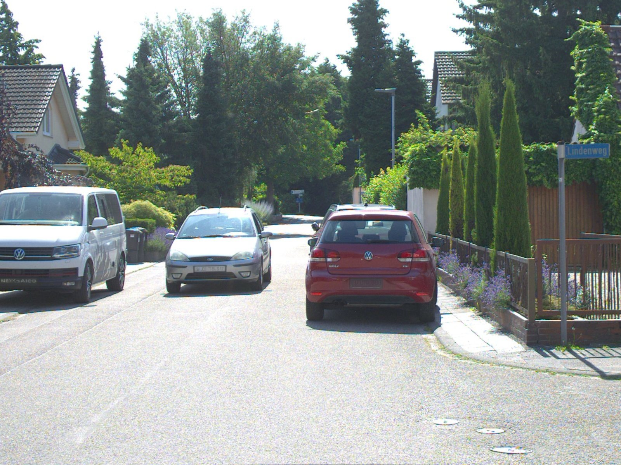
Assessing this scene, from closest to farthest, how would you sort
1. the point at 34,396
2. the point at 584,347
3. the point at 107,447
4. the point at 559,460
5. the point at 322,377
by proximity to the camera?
the point at 559,460, the point at 107,447, the point at 34,396, the point at 322,377, the point at 584,347

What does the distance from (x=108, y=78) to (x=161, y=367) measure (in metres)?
48.8

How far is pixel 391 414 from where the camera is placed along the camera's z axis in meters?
9.94

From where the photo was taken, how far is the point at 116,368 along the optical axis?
42.2 ft

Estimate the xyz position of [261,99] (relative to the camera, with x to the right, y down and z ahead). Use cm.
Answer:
(-241, -656, 6568)

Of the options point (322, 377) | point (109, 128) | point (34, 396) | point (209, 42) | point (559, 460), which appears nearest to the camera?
point (559, 460)

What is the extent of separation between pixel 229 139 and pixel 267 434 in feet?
178

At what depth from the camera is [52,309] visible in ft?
68.5

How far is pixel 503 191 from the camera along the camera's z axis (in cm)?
1905

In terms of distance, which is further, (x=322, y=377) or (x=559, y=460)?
(x=322, y=377)

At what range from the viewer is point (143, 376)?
12139 millimetres

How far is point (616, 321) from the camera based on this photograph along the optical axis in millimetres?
15403

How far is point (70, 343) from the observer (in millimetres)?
15526

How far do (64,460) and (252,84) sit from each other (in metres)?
58.6

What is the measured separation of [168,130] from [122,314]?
133 ft

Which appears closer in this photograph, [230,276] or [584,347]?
[584,347]

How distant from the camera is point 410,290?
56.1ft

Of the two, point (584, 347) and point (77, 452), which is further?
point (584, 347)

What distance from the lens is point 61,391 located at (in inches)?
449

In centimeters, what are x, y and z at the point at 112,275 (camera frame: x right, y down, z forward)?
(-342, 74, 2303)

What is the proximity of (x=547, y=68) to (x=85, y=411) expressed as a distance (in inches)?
1808

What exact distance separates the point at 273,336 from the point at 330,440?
6.88 m

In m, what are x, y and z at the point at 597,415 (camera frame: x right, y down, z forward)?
(2.13, 1.35, 9.84)
